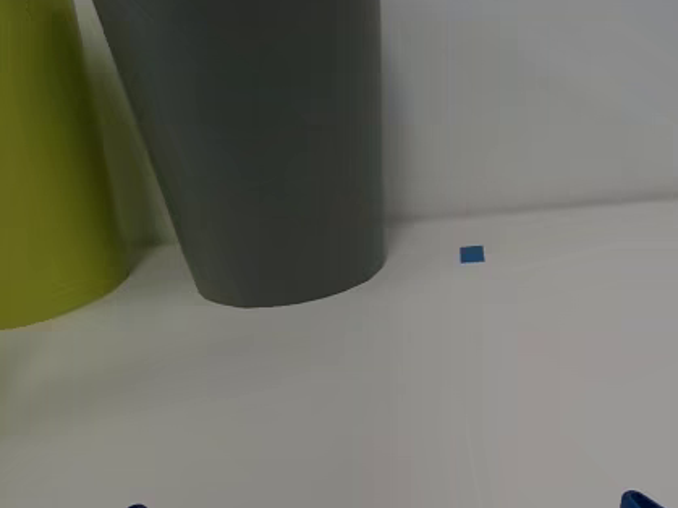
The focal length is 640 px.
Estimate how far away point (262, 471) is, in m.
0.29
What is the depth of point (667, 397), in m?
0.31
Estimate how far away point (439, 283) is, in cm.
46.8
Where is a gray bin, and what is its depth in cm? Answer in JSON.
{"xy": [267, 123], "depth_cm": 39.8}
